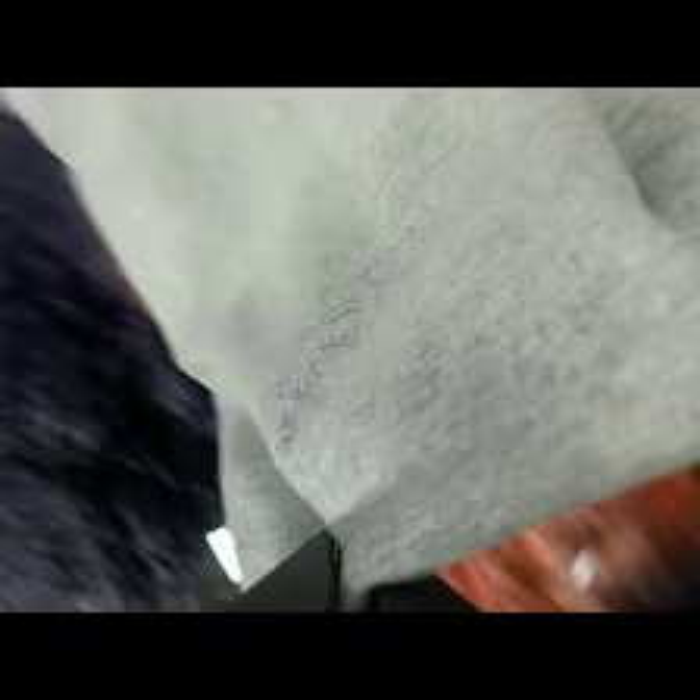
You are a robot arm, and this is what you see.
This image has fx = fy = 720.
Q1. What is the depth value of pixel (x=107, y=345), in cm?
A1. Pixel (x=107, y=345) sits about 37.5 cm away.

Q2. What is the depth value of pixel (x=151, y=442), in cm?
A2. Pixel (x=151, y=442) sits about 37.4 cm away.

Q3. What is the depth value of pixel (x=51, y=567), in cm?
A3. Pixel (x=51, y=567) sits about 41.9 cm away.

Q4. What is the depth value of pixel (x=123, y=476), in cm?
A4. Pixel (x=123, y=476) sits about 38.6 cm away.

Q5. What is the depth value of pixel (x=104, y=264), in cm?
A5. Pixel (x=104, y=264) sits about 36.6 cm away.

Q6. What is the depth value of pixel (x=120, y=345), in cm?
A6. Pixel (x=120, y=345) sits about 37.1 cm away.

